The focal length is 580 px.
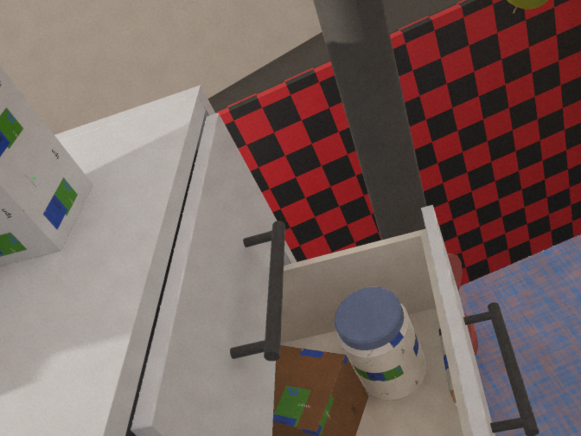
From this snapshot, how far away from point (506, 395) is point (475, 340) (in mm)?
83

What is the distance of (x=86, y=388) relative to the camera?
301 mm

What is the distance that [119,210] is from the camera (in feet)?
1.364

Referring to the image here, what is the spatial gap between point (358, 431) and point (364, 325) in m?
0.123

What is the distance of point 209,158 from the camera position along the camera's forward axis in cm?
46.2

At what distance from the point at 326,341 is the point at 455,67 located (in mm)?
579

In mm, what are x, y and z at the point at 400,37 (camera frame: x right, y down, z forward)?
(184, -300, 961)

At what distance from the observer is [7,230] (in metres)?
0.394

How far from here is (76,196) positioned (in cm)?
43.4

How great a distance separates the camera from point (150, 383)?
31.1cm

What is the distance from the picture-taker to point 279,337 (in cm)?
39.8

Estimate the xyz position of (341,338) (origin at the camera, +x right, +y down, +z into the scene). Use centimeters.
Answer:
(5.0, 11.8, 56.5)

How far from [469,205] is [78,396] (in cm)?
104.2

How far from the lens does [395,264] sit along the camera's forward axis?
617 millimetres

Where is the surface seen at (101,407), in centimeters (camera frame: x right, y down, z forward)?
(-9.2, 9.2, 28.8)

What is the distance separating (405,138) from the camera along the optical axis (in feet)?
1.970

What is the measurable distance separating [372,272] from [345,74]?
0.211m

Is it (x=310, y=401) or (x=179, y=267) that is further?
(x=310, y=401)

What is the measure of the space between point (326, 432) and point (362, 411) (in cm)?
8.0
